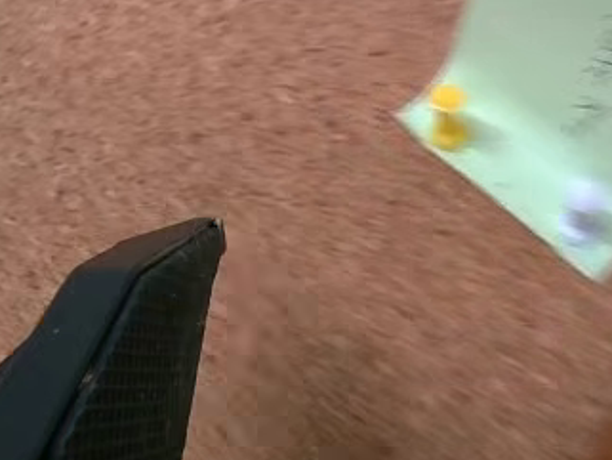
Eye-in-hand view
The estimated depth of the yellow pushpin at 448,109 from the camera is 13.8 cm.
From the point at 224,159 to the pale pushpin at 580,212 it is 7.0 cm.
Relative to the camera, the point at 588,455 sits at a depth of 11.5 cm.
The point at 63,336 lies at a distance from the yellow pushpin at 448,109 of about 8.8 cm.
The camera sees the pale pushpin at 580,212 at a depth of 13.4 cm.
Of the point at 224,159 and the point at 410,310, the one nearer the lens is the point at 410,310.
The point at 63,336 has a depth from the camera of 7.3 cm.
The distance of the point at 588,455 from the point at 46,205 is about 10.9 cm.
